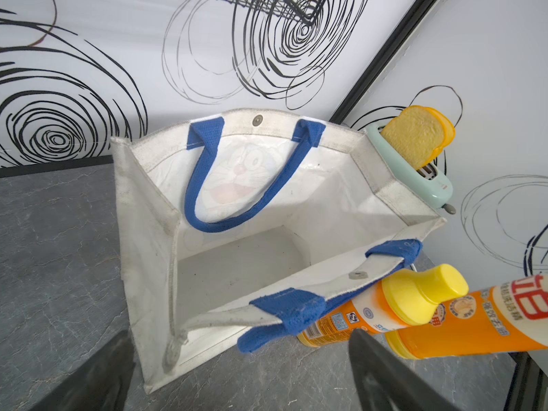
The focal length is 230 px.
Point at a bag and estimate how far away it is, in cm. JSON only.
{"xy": [262, 199], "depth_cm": 36.6}
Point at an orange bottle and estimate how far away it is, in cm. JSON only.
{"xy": [495, 321], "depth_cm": 21.1}
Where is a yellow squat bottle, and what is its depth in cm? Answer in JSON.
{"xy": [399, 303], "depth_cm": 22.8}
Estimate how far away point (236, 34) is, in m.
0.411
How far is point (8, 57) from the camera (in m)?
0.292
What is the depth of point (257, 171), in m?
0.328
